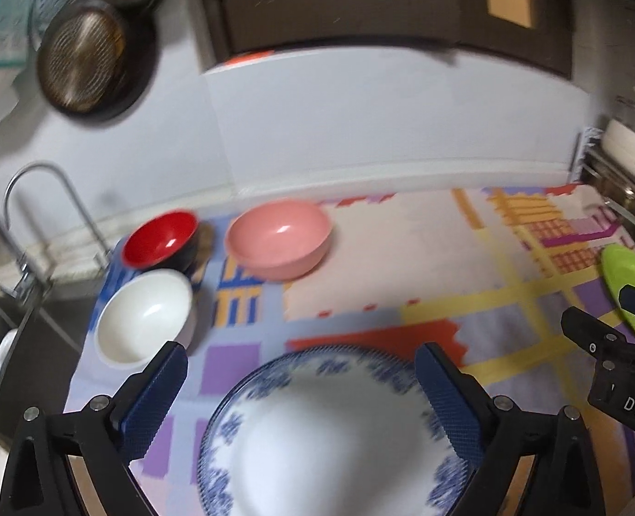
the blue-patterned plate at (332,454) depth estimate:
7.3 inches
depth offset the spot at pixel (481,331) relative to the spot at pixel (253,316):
-1.9 inches
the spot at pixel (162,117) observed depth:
12.8 inches
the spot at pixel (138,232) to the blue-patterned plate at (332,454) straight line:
14.7 inches
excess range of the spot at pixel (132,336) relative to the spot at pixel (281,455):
3.4 inches
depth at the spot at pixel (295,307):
12.0 inches
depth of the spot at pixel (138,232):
13.8 inches
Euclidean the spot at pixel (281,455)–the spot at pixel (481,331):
8.9 inches
